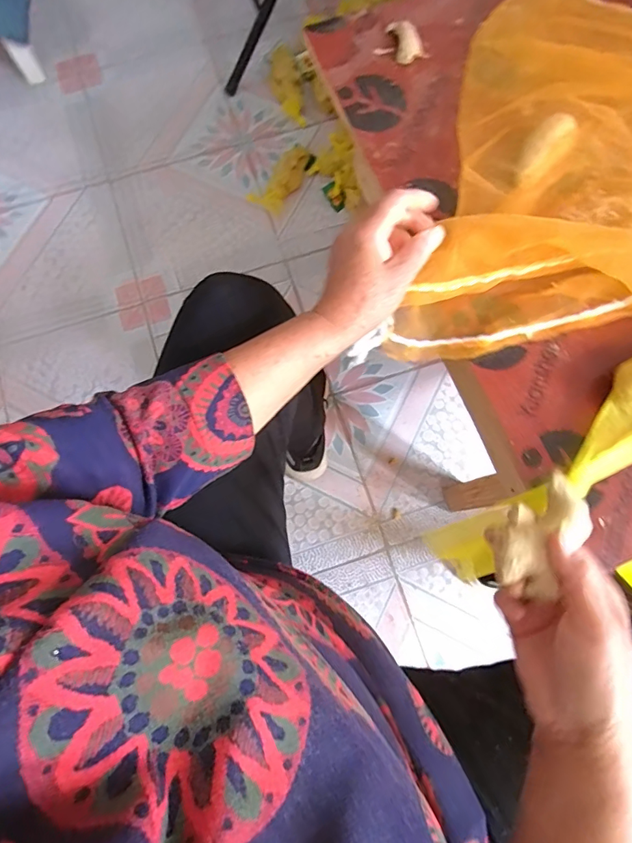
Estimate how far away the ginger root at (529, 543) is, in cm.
29.5
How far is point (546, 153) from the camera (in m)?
0.419
